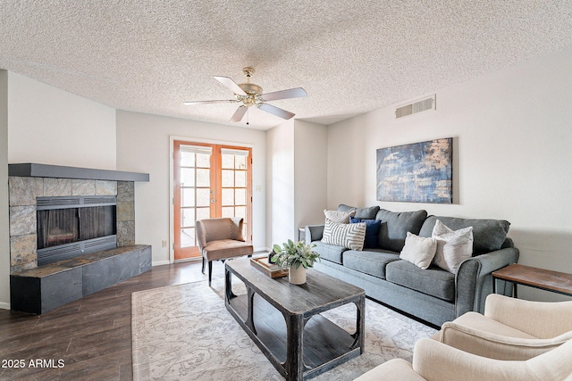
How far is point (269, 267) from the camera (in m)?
2.355
